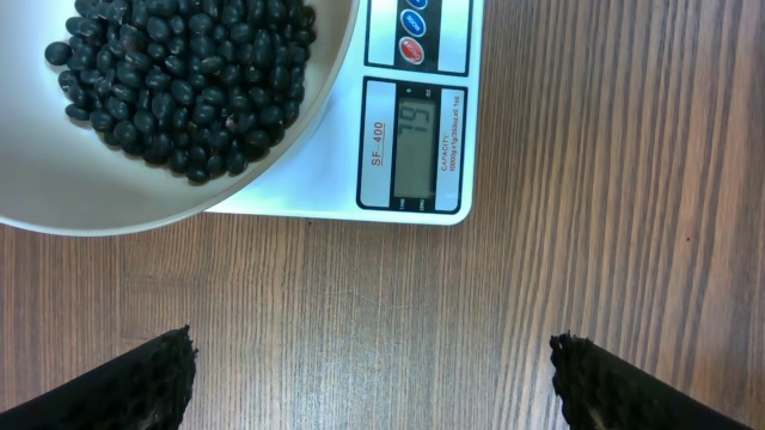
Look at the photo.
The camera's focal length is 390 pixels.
The white bowl or the display, farther from camera? Answer: display
For my lab report, what is the width of the display? (Unit: cm) Digits only. Answer: 2.0
How much does the display measure along its longest side? (Unit: cm) Digits only. Answer: 5.1
depth from camera for the scale
(Unit: cm) Digits only. Answer: 20.0
